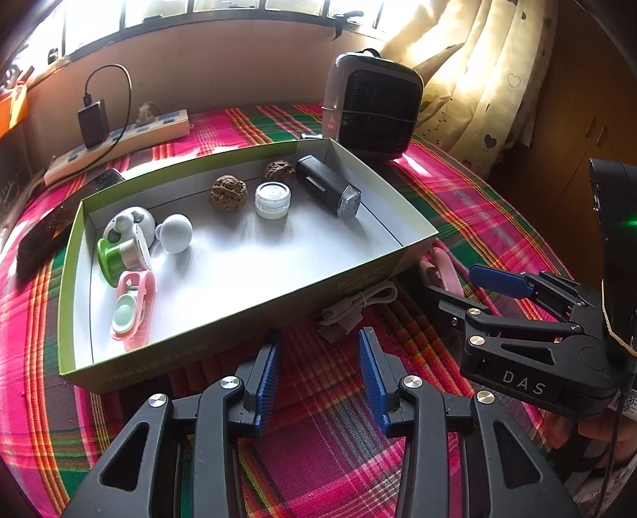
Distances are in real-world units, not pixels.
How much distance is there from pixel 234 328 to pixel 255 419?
0.048 meters

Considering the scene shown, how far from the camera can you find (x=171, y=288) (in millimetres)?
134

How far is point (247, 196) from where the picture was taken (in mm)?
201

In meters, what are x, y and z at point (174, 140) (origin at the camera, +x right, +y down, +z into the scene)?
(-0.200, -0.168, 0.277)

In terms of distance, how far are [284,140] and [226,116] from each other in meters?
0.158

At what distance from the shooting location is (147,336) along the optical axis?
0.109 meters

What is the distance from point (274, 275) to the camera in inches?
6.10

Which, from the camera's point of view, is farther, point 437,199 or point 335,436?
point 437,199

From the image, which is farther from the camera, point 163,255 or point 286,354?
point 163,255

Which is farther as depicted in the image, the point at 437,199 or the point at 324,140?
the point at 437,199

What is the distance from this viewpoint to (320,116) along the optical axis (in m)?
0.403

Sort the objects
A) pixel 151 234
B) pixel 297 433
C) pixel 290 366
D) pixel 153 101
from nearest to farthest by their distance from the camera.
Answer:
pixel 297 433 < pixel 290 366 < pixel 151 234 < pixel 153 101

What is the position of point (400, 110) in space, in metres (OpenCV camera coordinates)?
(0.094, -0.171, 0.239)

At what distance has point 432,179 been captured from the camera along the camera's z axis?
0.298 meters

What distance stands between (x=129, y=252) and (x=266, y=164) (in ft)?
0.468

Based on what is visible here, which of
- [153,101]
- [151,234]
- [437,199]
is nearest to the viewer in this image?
[151,234]

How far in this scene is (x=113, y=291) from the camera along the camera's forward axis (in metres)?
0.122

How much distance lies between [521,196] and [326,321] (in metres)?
0.991

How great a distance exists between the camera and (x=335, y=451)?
9.3cm

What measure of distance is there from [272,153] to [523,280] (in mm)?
231

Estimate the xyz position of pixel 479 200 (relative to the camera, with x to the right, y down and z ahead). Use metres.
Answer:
(0.230, -0.087, 0.295)

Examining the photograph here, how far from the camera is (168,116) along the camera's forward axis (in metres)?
0.284

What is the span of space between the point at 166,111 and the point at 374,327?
1.681ft
